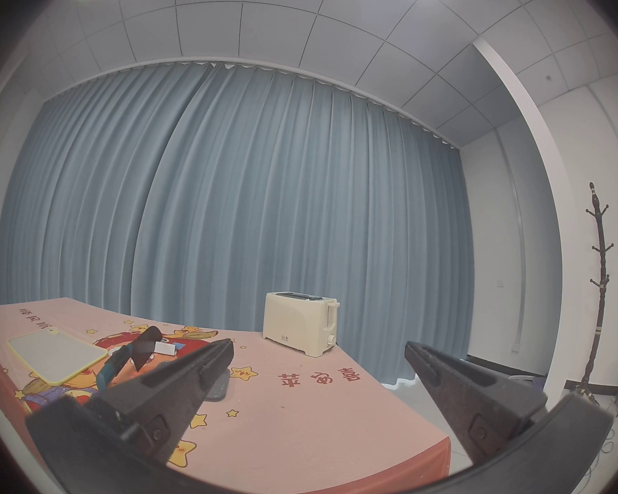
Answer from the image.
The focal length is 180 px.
The camera sees the point at (279, 366) at a depth of 0.40 m.
The nearer to the camera, of the point at (187, 303) and the point at (473, 269), is the point at (187, 303).
In this image, the depth of the point at (482, 213) is roughly 1.65 m.
The point at (420, 286) is at a depth of 1.46 m.
The distance from the point at (473, 269) to the point at (413, 175) is 1.38 m.
Between the point at (482, 213) and the point at (187, 303), the distance is 3.01 m.
The point at (279, 366) and the point at (313, 150) sit about 1.41 m from each other.
The estimated depth of the point at (313, 150) from the camera is 1.33 m.
